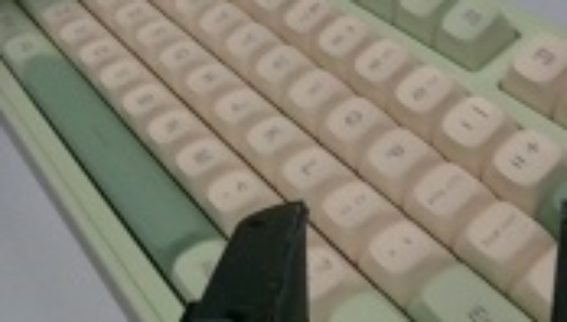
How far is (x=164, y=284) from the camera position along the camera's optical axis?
0.184m

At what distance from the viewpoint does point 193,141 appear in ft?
0.699

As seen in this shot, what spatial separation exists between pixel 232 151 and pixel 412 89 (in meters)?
0.055

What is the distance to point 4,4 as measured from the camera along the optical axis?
304 millimetres

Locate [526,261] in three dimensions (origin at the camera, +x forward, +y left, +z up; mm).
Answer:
(150, -53, -22)

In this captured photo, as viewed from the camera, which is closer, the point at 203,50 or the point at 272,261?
the point at 272,261

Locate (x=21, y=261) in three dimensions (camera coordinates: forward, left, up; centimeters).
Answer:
(24.0, 8.4, -3.3)

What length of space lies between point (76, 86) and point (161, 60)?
31 mm

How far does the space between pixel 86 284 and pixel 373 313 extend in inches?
4.19

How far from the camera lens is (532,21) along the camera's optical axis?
205 mm

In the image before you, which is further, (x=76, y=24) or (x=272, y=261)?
(x=76, y=24)

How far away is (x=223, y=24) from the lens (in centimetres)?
24.7

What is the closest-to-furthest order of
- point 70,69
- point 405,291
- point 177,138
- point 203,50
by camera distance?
1. point 405,291
2. point 177,138
3. point 203,50
4. point 70,69

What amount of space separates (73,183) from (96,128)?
0.019 meters

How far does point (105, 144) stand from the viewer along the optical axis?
223 mm

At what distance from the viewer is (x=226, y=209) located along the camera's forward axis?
0.618 feet

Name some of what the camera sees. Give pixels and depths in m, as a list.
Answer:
- keyboard [366,66]: 0.206 m

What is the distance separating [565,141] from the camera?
171mm
